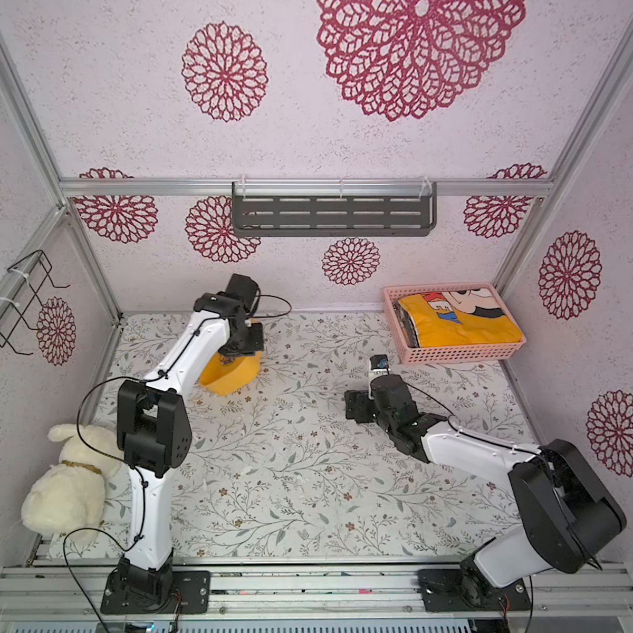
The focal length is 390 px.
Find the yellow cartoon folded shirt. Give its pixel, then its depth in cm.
(454, 318), 112.0 cm
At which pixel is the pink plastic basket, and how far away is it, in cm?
(408, 354), 107.0 cm
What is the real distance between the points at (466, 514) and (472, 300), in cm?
62.9
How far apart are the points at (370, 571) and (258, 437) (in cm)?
37.6
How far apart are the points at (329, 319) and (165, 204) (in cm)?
57.2
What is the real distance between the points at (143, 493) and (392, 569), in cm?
52.8
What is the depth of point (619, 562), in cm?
79.4
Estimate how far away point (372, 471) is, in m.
0.918
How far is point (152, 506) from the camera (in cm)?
60.1
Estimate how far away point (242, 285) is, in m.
0.769
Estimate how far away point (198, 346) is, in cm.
62.1
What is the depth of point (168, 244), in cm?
109.4
